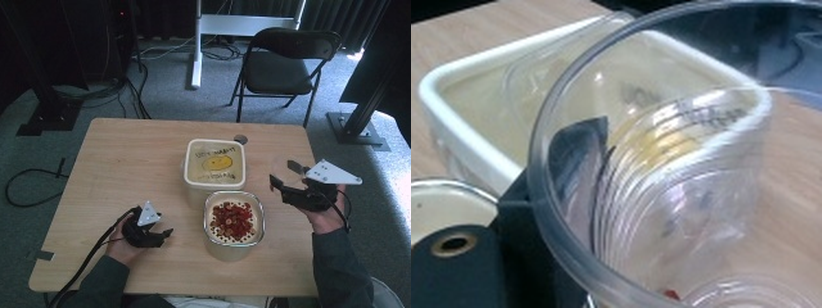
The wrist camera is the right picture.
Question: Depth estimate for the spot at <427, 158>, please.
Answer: The distance from the camera to the spot at <427, 158> is 45.0 centimetres.

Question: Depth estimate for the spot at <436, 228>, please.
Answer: The distance from the camera to the spot at <436, 228> is 24.3 centimetres.

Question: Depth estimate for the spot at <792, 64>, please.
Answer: The distance from the camera to the spot at <792, 64> is 12.9 centimetres.

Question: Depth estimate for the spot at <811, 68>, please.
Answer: The distance from the camera to the spot at <811, 68> is 12.6 centimetres.

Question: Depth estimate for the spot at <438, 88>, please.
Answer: The distance from the camera to the spot at <438, 88> is 27.7 centimetres.

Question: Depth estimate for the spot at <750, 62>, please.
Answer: The distance from the camera to the spot at <750, 62> is 13.4 centimetres.

